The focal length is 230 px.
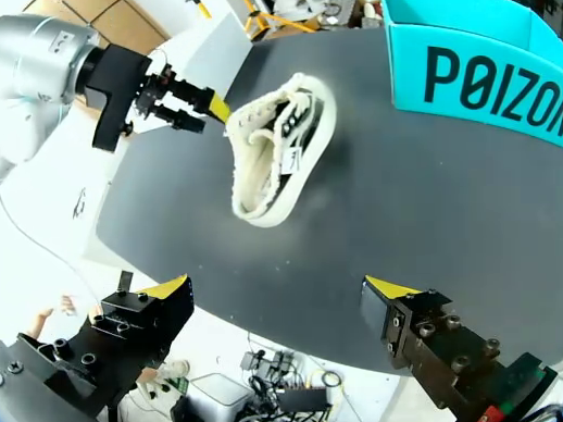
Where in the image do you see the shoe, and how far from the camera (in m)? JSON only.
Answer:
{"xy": [275, 148], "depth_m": 0.271}

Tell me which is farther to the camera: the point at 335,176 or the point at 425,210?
the point at 335,176

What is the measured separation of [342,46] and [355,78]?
138mm

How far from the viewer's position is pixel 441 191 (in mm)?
248

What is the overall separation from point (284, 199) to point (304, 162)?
54mm

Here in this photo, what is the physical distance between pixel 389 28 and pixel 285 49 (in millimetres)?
377

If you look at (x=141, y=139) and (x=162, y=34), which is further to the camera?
(x=162, y=34)

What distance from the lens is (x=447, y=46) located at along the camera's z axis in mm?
165

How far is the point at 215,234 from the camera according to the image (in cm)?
35.9

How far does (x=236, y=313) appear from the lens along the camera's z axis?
11.84 inches

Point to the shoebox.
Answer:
(495, 99)

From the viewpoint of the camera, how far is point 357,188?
0.297 meters

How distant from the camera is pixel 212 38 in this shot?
40.6 centimetres

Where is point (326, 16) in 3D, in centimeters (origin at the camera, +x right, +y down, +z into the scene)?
(34.3, -143.4, 122.9)

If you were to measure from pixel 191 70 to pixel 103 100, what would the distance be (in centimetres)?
27.8

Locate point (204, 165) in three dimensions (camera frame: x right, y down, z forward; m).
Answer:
(-0.150, -0.088, 0.427)

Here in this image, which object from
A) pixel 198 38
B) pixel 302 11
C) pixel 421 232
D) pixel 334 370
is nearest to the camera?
pixel 421 232

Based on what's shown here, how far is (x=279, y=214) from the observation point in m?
0.298

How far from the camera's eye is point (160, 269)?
0.385 metres
